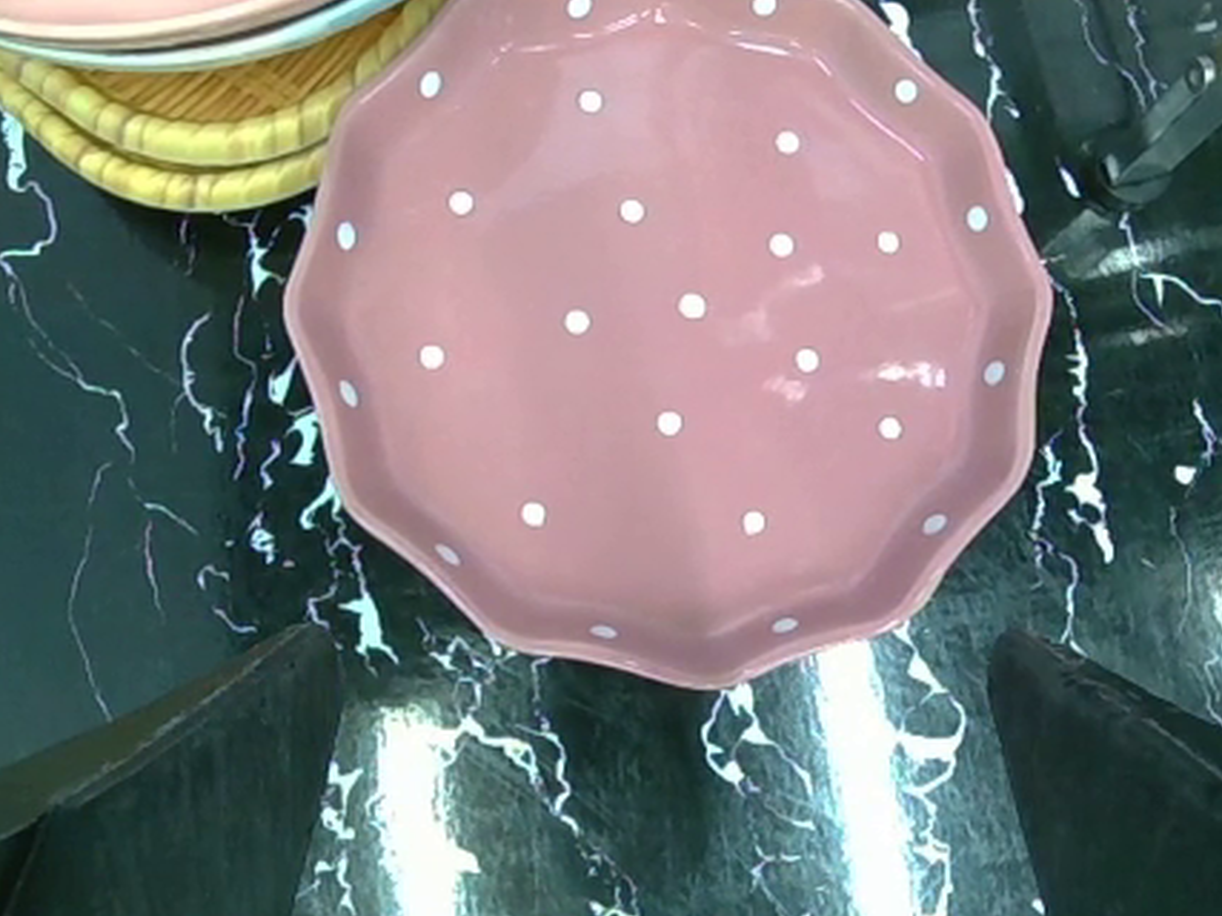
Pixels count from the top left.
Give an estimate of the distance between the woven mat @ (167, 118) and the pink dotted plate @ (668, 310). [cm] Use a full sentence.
The woven mat @ (167, 118) and the pink dotted plate @ (668, 310) are 13.9 cm apart.
